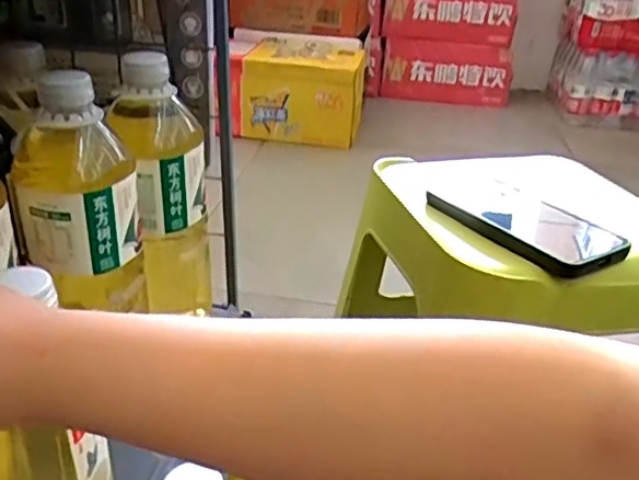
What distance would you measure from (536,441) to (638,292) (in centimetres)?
33.3

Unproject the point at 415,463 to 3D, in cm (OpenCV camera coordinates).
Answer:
(3.6, 8.3, 24.3)

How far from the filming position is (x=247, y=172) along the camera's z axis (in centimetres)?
150.5

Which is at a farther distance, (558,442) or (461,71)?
(461,71)

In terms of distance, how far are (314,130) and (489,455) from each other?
1331mm

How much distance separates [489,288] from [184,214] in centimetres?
27.8

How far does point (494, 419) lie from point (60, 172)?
0.40m

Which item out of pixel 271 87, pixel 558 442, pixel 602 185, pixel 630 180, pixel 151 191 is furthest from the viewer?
pixel 630 180

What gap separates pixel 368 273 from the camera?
76.8 cm

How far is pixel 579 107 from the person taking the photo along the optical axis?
178.7 centimetres

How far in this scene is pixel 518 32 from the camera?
1.76m

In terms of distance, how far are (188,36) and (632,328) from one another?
464 mm

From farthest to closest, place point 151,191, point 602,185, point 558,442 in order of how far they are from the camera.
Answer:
point 602,185
point 151,191
point 558,442

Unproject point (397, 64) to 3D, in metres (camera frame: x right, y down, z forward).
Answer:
(0.215, -0.482, 1.787)

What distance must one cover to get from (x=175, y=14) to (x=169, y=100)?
0.292 feet

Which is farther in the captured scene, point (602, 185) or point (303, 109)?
point (303, 109)

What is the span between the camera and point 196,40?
0.60 m

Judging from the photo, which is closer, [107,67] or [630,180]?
[107,67]

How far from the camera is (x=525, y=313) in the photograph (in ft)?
1.69

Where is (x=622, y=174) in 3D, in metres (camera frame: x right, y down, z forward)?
(0.790, -0.170, 1.701)

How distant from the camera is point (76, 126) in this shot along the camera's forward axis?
494 mm

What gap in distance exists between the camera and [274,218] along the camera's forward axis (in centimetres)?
153.2

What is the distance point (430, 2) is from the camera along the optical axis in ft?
5.63
